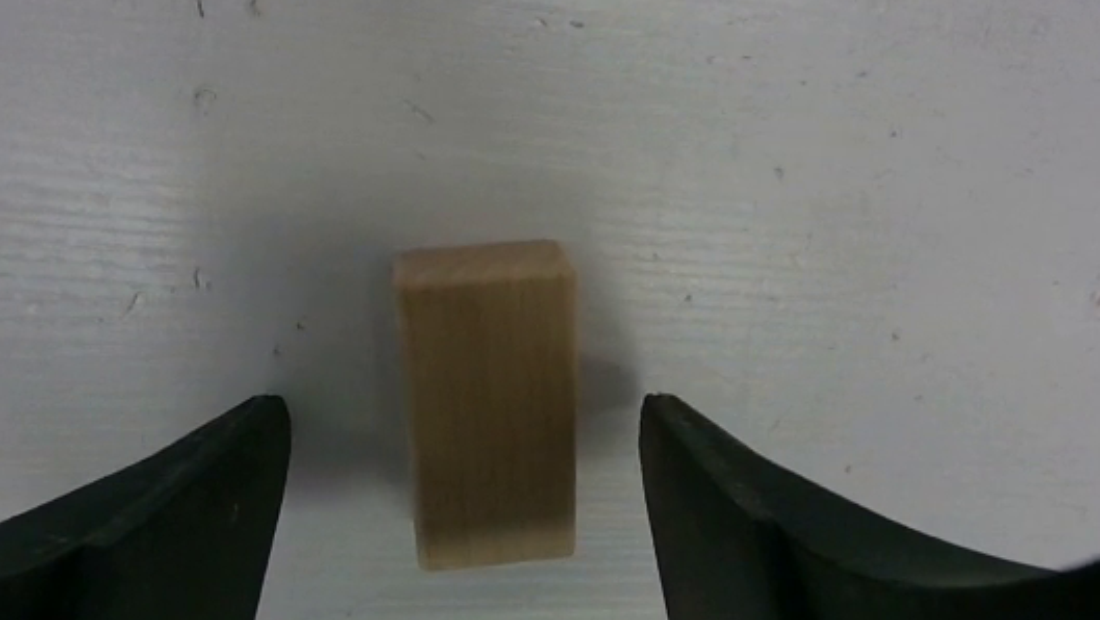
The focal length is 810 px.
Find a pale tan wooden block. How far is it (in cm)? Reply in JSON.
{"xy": [483, 311], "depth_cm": 13.1}
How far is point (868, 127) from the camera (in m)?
0.15
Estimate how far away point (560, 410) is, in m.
0.14
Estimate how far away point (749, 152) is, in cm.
14.5
